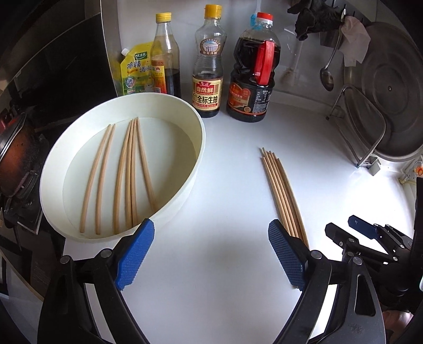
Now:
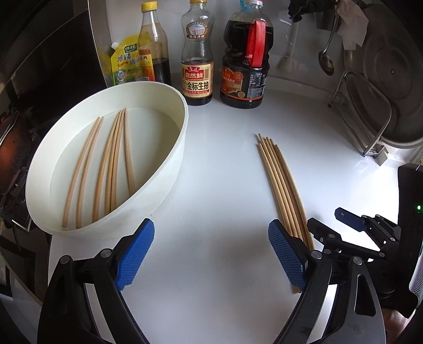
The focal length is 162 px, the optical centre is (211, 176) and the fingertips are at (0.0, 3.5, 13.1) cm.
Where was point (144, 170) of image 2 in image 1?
[161, 181]
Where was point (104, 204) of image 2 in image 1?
[124, 212]
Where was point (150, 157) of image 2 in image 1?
[166, 169]
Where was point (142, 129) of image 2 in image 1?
[155, 140]
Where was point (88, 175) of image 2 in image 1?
[105, 182]
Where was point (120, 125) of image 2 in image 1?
[133, 133]
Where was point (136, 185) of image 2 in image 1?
[156, 196]
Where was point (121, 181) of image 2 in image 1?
[140, 190]
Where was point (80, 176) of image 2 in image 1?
[96, 183]
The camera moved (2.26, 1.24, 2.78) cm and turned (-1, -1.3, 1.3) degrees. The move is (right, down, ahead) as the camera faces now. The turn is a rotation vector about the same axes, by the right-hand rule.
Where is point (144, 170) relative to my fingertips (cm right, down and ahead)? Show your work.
In image 1: (161, 181)
Lens distortion: too large to triangulate
Depth: about 20.5 cm
Right of the camera: about -9.0 cm
Down from the camera: about -0.9 cm
From the fingertips = (right, down, depth) - fingertips = (-9.0, -0.9, 20.5) - (0.0, 3.5, 13.1) = (-9.0, -4.4, 7.4) cm
Between the fingers? no
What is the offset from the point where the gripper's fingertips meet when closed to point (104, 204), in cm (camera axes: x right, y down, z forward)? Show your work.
In image 1: (124, 212)
Lens distortion: too large to triangulate
Depth: about 17.4 cm
Right of the camera: about -13.8 cm
Down from the camera: about 3.6 cm
From the fingertips = (right, down, depth) - fingertips = (-13.8, 3.6, 17.4) - (0.0, 3.5, 13.1) = (-13.8, 0.1, 4.3) cm
Between the fingers? no
